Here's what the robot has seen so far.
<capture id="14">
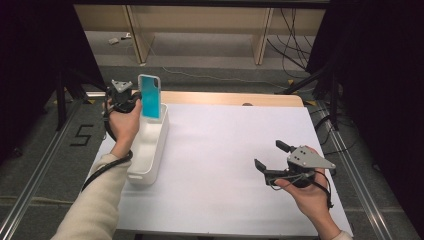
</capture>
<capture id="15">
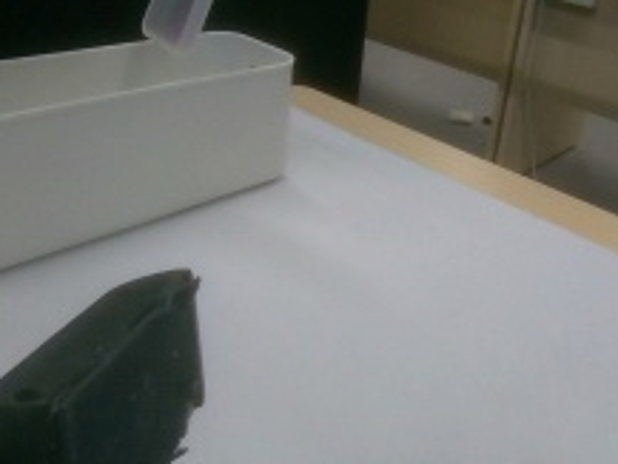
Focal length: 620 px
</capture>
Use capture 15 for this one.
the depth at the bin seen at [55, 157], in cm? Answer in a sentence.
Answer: The image puts the bin seen at [55, 157] at a depth of 37.7 cm.
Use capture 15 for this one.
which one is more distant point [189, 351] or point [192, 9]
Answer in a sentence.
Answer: For point [189, 351] versus point [192, 9], the deeper object is point [192, 9].
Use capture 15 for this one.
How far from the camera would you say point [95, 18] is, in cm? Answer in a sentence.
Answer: The distance between the lens and point [95, 18] is 107.3 cm.
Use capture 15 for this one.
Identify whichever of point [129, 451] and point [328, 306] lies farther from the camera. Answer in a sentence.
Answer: In terms of distance to the camera, between point [129, 451] and point [328, 306] the larger belongs to point [328, 306].
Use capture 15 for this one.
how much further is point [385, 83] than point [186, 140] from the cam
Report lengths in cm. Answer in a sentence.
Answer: Point [385, 83] sits deeper in the scene than point [186, 140], by 243.3 cm.
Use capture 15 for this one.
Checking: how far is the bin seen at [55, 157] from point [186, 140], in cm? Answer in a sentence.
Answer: The vector from the bin seen at [55, 157] to point [186, 140] has a length of 8.3 cm.
